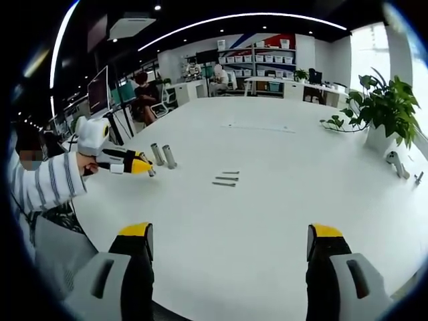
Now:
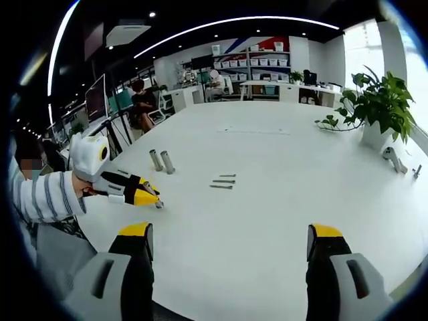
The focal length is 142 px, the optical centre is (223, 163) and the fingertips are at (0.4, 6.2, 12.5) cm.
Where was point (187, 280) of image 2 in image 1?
[187, 277]
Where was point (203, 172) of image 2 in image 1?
[206, 167]
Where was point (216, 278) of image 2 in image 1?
[217, 277]
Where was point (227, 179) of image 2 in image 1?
[231, 176]
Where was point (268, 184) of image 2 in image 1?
[272, 183]
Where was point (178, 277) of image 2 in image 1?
[178, 274]
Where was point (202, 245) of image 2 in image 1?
[203, 243]
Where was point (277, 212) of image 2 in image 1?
[280, 212]
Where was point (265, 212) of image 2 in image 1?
[268, 211]
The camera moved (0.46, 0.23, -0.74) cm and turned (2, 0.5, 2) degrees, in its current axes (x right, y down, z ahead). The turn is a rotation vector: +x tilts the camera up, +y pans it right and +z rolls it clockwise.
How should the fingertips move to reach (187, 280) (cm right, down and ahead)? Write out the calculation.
In image 1: (187, 277)
Lens distortion: too large to triangulate
Depth ≈ 15.5 cm
Right of the camera ≈ -5.4 cm
Down from the camera ≈ 17.7 cm
From the fingertips = (right, down, depth) - fingertips = (-5.4, 17.7, 15.5) - (0.4, 6.2, 12.5) = (-5.8, 11.5, 3.0) cm
Between the fingers? no
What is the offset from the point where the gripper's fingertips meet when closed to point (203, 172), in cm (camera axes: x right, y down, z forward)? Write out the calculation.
In image 1: (206, 167)
Lens distortion: small
Corrected for the turn = (206, 167) rotated by (-2, -0.5, -2) degrees = (205, 173)
Disparity in x = 205 - 203 = 2 px, too small to triangulate
Depth ≈ 36.8 cm
Right of the camera = (x - centre x) × depth / focal length = (203 - 223) × 36.8 / 142 = -5.2 cm
Down from the camera = (y - centre y) × depth / focal length = (172 - 163) × 36.8 / 142 = 2.3 cm
From the fingertips = (right, down, depth) - fingertips = (-5.2, 2.3, 36.8) - (0.4, 6.2, 12.5) = (-5.6, -3.9, 24.3) cm
Between the fingers? no
